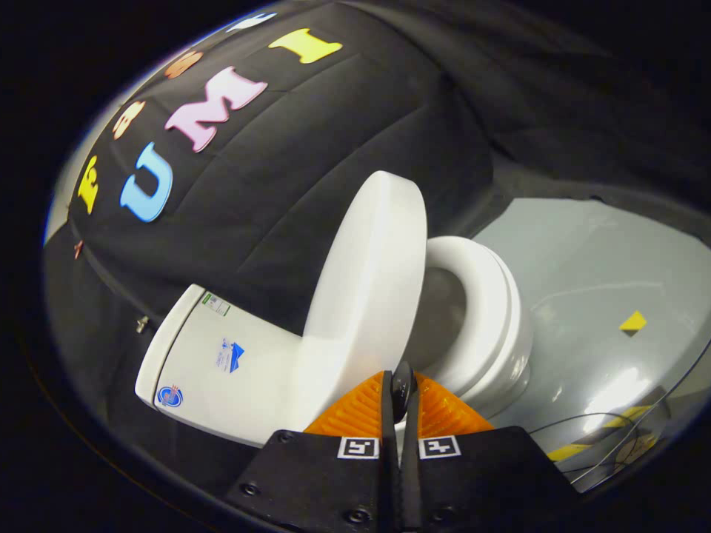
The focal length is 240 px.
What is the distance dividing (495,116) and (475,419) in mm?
933

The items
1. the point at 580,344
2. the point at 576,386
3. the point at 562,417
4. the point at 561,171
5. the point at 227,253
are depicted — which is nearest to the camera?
the point at 562,417

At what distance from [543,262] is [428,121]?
63.1cm

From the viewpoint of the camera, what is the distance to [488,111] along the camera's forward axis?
0.578 m

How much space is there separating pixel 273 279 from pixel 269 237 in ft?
0.608

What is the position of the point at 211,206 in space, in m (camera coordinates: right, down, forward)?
(-0.524, -0.245, 0.733)

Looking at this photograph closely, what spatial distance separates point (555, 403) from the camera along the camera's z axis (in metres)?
0.259

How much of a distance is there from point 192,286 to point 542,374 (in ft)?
2.522

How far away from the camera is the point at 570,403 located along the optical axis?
233 mm

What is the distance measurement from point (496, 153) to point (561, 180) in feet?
0.944

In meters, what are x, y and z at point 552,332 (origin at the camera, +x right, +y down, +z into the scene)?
(0.412, 0.162, 0.374)

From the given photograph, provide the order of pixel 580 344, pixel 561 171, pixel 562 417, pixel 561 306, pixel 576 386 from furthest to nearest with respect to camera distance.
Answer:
pixel 561 171 → pixel 561 306 → pixel 580 344 → pixel 576 386 → pixel 562 417

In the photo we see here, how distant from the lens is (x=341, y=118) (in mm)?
636

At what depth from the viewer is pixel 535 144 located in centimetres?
53.3

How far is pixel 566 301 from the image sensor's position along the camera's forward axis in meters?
0.387

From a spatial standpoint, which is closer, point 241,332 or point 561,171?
point 241,332

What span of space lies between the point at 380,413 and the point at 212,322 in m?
0.441

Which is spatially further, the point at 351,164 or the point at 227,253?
the point at 227,253

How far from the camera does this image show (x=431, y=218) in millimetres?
824

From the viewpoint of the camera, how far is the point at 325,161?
0.703m

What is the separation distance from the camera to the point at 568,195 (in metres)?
0.542

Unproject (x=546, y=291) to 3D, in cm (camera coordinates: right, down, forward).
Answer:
(45.7, 6.6, 45.0)

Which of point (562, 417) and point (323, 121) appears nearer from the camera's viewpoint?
point (562, 417)
